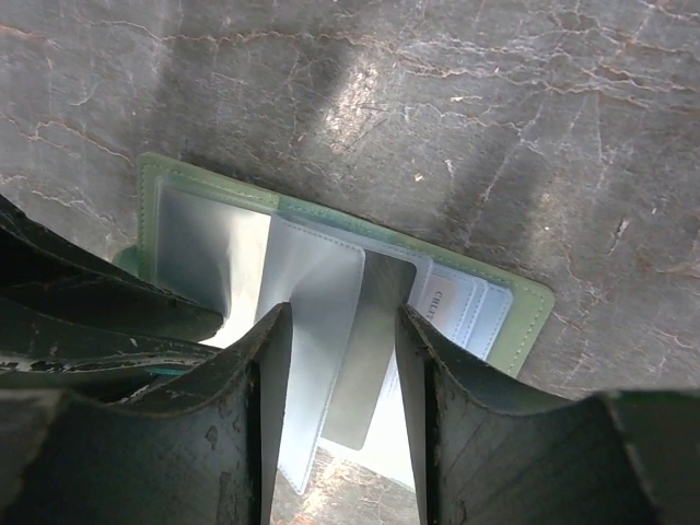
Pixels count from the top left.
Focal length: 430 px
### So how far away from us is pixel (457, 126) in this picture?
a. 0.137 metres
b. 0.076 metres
a

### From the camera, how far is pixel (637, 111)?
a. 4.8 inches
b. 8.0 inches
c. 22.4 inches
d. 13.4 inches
a

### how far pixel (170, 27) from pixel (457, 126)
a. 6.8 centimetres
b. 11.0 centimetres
b

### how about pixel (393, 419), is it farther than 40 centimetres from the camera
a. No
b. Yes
a

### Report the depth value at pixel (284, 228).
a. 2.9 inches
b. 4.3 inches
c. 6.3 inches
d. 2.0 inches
c

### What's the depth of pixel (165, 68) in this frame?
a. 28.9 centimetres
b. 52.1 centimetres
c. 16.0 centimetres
c

